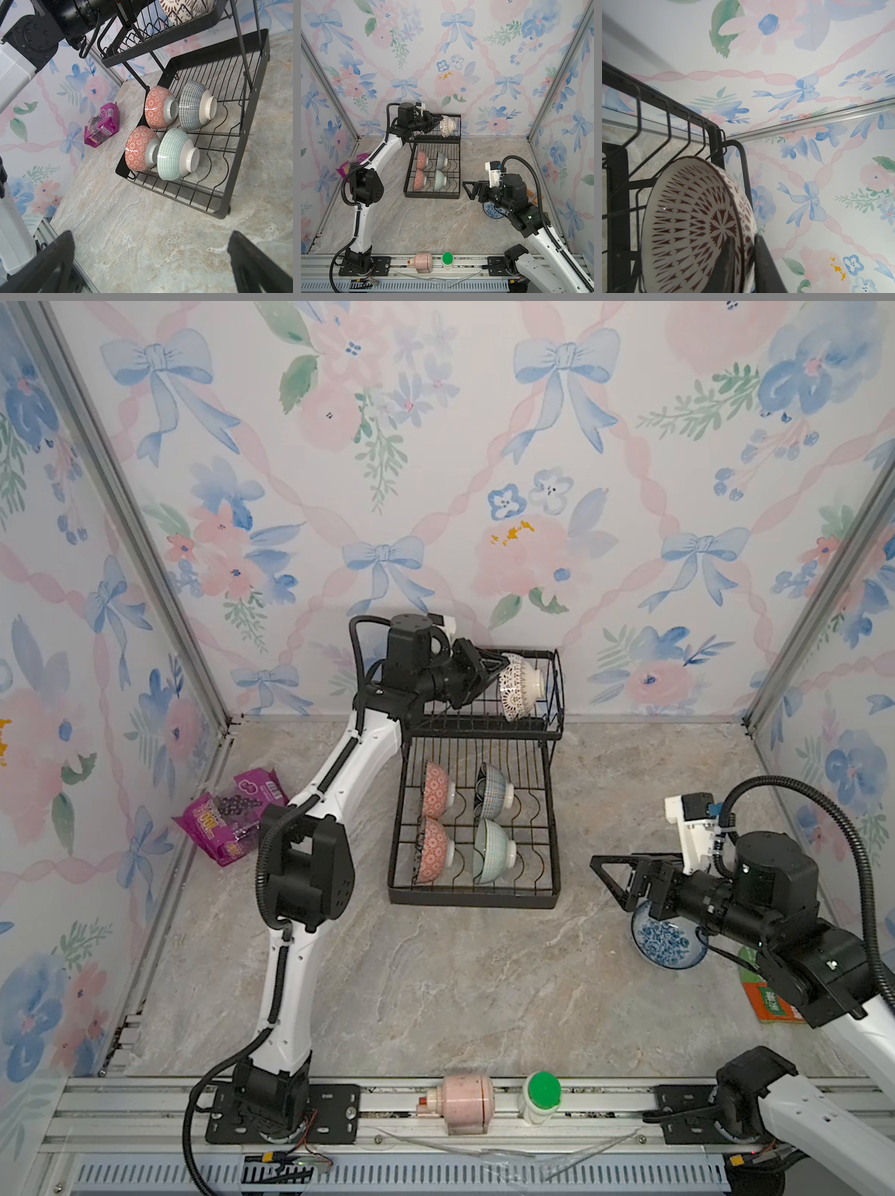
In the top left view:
What's the camera depth reading for point (59, 164), in centimeters? Roughly is fine. Answer in a sentence.
It's 75 cm away.
depth of point (159, 149)
Use centimeters. Roughly is fine. Answer in a sentence.
It's 34 cm away.
In this picture, how far from the camera is point (112, 220), in centimeters? Roughly is fine. Tell me briefly.
Somewhere near 48 cm.
Which lies at the greater depth: point (182, 58) or point (214, 195)? Tell me briefly.
Point (182, 58), I'd say.
Estimate the camera's range to point (203, 258). Use centimeters. Roughly is fine. Tell me briefly.
Maybe 30 cm.
Work out how far point (33, 146) is from the camera's viewpoint. Use centimeters. Roughly is fine. Answer in a sentence.
That's 68 cm.
how far between point (203, 258) and point (59, 164)
Use centimeters. Roughly is fine. Tell me briefly.
About 68 cm apart.
